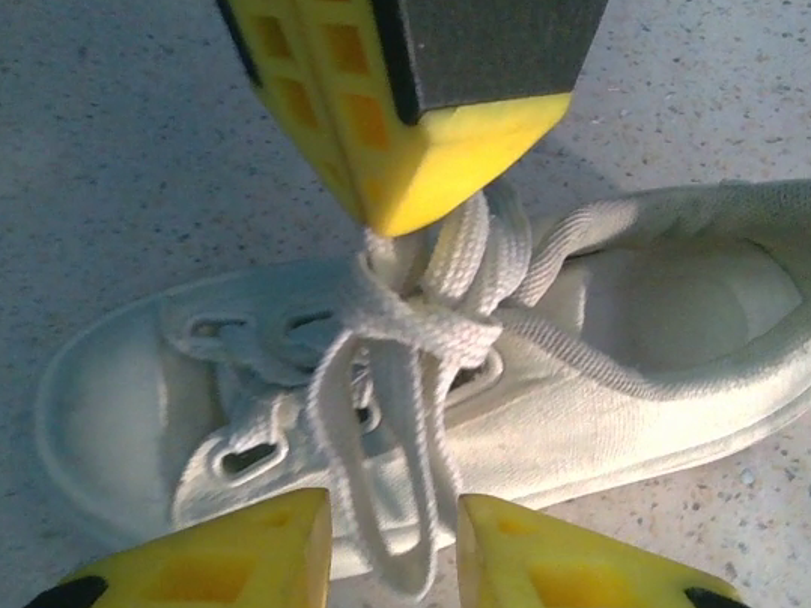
[request] Which way is the white sneaker from the gripper, left or right?
(a) left
(b) right
[reply] (b)
[request] How far must the end effector move forward until its tips are level with the white sneaker?
(a) 0.093 m
(b) 0.051 m
[reply] (a)
